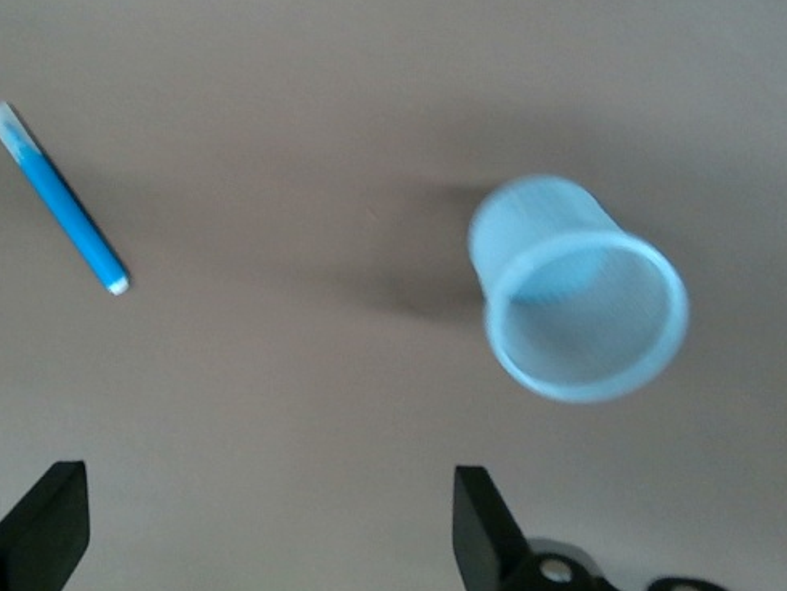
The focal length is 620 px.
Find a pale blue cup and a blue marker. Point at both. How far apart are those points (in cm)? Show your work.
Pale blue cup: pixel (588, 307), depth ≈ 36.7 cm
Blue marker: pixel (2, 119), depth ≈ 37.1 cm
Gap across the image ≈ 36.8 cm
Depth gap = 37.1 − 36.7 = 0.4 cm
Total distance = √(gap across the image² + depth gap²) = √(36.8² + 0.4²) = 36.8 cm
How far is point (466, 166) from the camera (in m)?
0.364
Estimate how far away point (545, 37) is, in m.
0.332
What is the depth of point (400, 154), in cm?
36.4
